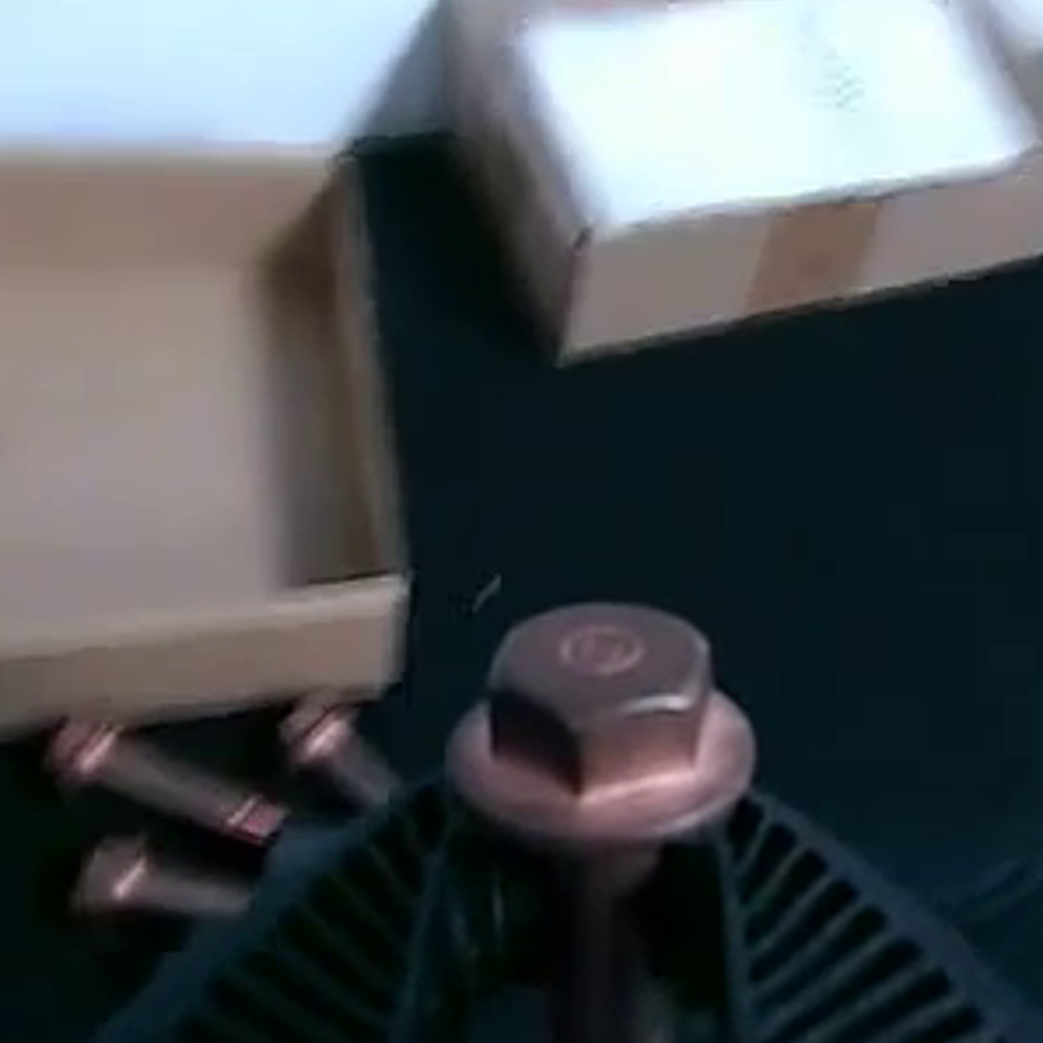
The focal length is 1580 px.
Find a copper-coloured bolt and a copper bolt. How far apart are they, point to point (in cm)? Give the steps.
Copper-coloured bolt: at (120, 876), depth ≈ 33.4 cm
Copper bolt: at (89, 754), depth ≈ 34.8 cm
Gap across the image ≈ 2.7 cm
Depth gap = 34.8 - 33.4 = 1.4 cm
Total distance = √(gap across the image² + depth gap²) = √(2.7² + 1.4²) = 3.0 cm
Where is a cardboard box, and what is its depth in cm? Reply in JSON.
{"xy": [29, 439], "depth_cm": 38.4}
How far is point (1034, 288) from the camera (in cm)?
51.1
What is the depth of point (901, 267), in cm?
49.3
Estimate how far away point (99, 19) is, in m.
0.432
